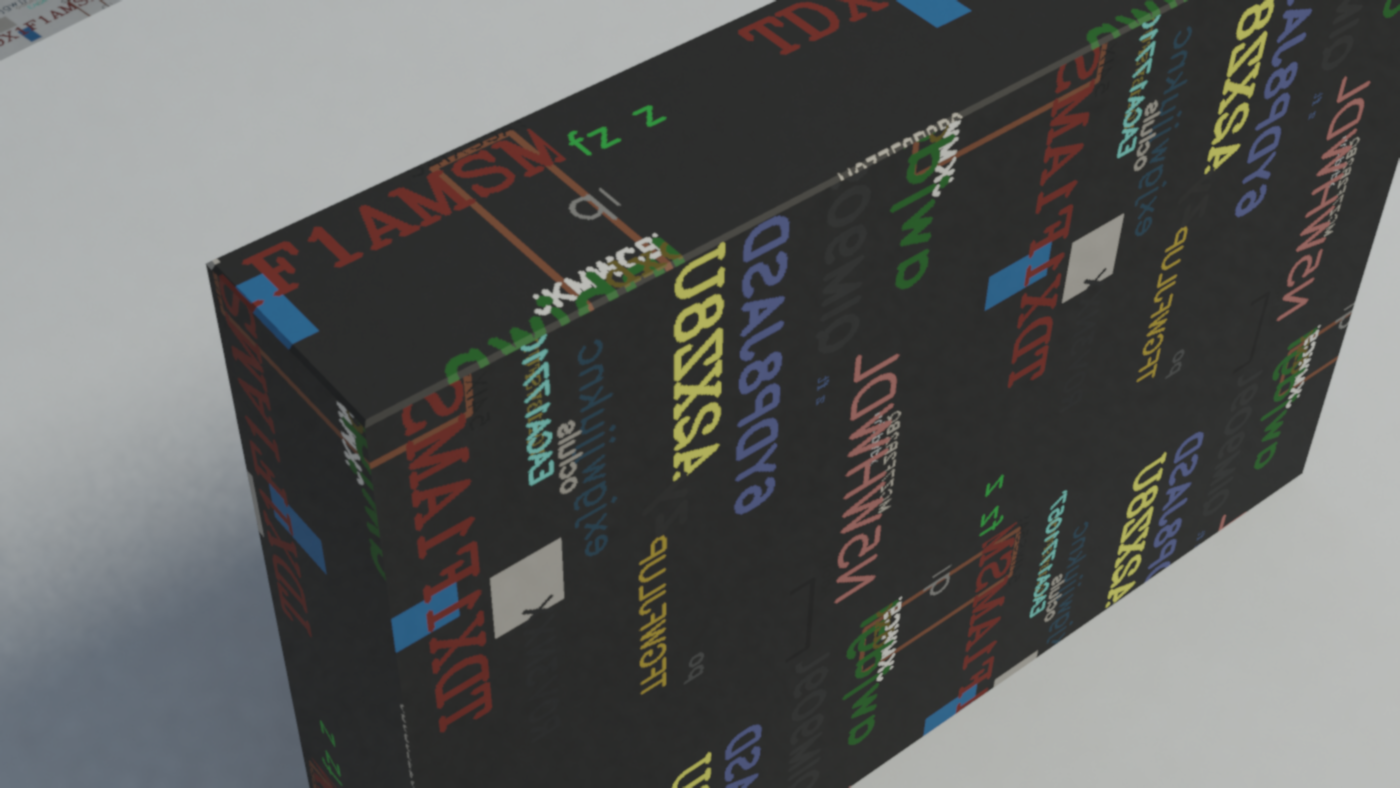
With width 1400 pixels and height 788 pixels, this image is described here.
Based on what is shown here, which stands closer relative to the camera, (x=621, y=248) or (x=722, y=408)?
(x=621, y=248)

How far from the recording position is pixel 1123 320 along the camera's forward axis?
470mm

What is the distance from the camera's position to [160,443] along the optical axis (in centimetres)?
59.7

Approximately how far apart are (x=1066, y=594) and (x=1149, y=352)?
0.253ft

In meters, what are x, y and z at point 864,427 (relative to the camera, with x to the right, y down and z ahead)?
(0.033, 0.007, 0.424)

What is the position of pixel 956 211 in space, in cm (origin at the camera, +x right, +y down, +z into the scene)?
(4.8, -3.4, 40.0)

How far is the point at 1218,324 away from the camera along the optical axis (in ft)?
1.650

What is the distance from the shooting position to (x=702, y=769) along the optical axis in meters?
0.462

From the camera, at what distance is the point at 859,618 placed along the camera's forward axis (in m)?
0.470

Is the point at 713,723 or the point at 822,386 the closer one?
the point at 822,386

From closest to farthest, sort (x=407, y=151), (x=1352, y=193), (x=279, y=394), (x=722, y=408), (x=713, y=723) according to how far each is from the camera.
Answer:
(x=279, y=394)
(x=722, y=408)
(x=713, y=723)
(x=1352, y=193)
(x=407, y=151)

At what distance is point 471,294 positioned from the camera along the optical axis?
0.347 m

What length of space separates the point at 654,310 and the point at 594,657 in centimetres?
8.2

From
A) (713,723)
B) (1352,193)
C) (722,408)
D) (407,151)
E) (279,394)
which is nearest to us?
(279,394)

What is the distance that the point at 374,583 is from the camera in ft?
1.172

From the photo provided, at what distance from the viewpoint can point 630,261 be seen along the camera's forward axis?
0.354m

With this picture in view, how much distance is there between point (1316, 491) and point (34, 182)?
0.401 metres

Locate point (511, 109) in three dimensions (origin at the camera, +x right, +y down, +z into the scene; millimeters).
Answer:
(-62, -94, 708)

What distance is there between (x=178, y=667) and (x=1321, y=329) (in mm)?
302

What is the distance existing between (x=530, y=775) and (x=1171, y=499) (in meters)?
0.204

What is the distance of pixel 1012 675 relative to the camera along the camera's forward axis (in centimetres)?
54.3

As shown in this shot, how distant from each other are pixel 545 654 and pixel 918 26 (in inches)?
5.37
